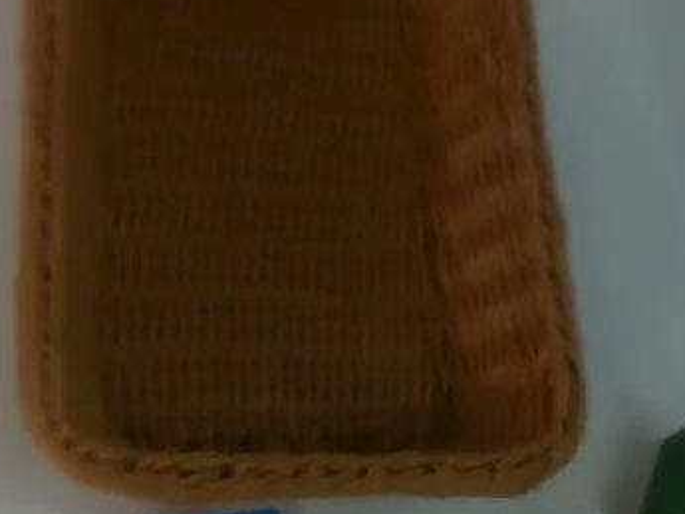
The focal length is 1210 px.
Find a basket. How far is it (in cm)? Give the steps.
Location: (294, 288)
Endpoints: (24, 187), (552, 187)
Span in the image = 552 - 24 = 528 px
Physical span ≈ 19.4 cm
Depth = focal length × physical span / span in the image = 1210 × 19.4 / 528 = 44.5 cm
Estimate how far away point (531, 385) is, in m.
0.442
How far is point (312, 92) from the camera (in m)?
0.517
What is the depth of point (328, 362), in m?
0.470
